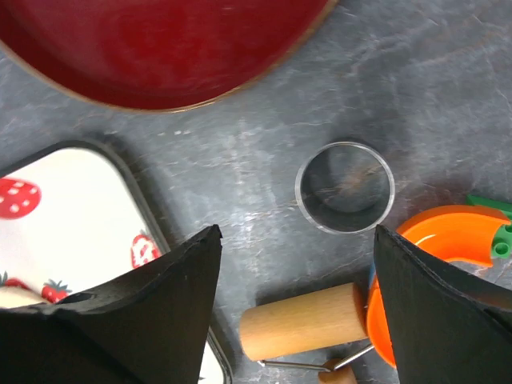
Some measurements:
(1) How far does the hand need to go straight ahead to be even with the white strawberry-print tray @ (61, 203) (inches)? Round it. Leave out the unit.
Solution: 4
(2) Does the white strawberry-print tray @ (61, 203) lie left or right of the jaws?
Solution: left
